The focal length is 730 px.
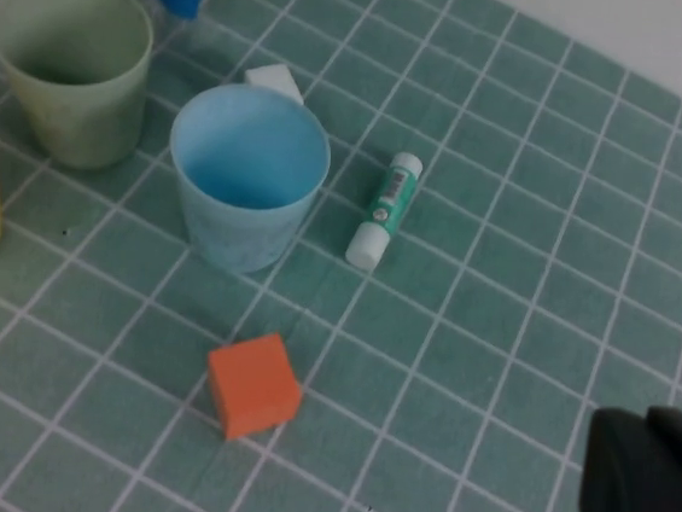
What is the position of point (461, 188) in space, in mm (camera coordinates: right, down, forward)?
(79, -44, 480)

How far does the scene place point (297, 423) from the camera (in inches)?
14.95

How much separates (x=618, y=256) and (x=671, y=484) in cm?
41.9

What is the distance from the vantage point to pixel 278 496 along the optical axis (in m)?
0.36

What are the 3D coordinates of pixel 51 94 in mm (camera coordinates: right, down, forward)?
(-139, -77, 354)

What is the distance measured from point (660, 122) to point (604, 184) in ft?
0.28

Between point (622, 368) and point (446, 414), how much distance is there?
0.12 metres

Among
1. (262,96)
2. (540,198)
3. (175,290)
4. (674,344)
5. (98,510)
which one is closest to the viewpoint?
(98,510)

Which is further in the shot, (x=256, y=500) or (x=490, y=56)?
(x=490, y=56)

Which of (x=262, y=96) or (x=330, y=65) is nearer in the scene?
(x=262, y=96)

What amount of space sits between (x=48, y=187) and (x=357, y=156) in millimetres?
187

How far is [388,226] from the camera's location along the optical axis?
0.43 metres

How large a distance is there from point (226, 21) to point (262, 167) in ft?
0.50

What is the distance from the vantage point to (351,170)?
46.7 cm

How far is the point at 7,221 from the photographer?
40.0 cm

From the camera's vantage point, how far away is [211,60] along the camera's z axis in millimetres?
487

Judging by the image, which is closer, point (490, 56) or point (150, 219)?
point (150, 219)

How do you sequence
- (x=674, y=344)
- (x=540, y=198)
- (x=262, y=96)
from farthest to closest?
(x=540, y=198)
(x=674, y=344)
(x=262, y=96)

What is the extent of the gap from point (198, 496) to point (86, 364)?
0.09 m

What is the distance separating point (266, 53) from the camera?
501mm

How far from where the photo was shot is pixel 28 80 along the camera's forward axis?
1.143 ft

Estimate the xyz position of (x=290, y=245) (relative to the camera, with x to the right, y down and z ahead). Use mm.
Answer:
(-30, -6, 431)

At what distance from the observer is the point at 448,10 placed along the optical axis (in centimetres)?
56.1
